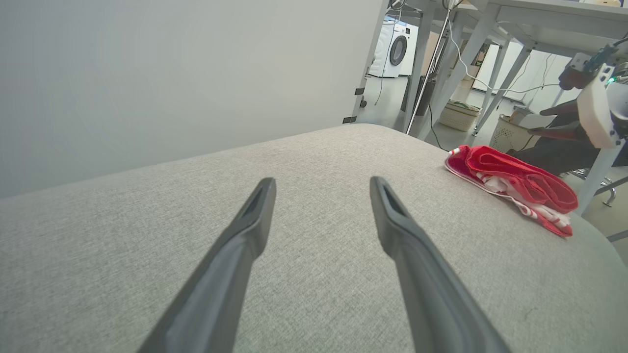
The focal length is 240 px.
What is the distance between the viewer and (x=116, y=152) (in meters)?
0.421

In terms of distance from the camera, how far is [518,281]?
0.210 m

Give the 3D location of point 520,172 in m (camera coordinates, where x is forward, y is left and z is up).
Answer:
(0.321, -0.282, -0.008)

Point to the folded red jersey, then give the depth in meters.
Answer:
[520, 183], 0.318 meters

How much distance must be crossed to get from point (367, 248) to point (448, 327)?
15.7cm

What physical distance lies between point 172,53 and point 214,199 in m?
0.325

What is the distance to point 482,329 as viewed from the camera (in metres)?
0.050

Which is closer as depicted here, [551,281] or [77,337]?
[77,337]

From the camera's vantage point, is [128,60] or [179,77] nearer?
[128,60]

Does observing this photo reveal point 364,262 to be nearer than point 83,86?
Yes

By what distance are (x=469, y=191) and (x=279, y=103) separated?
1.464 ft

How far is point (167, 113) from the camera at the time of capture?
44.6cm

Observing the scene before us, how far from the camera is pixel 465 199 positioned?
0.318 meters

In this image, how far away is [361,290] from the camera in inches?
6.60

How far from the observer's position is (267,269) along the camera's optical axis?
0.169 metres

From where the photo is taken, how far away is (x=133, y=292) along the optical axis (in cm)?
13.7

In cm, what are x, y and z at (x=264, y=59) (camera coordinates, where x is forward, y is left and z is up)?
(51.5, 10.9, 23.3)

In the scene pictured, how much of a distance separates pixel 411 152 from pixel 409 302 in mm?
418
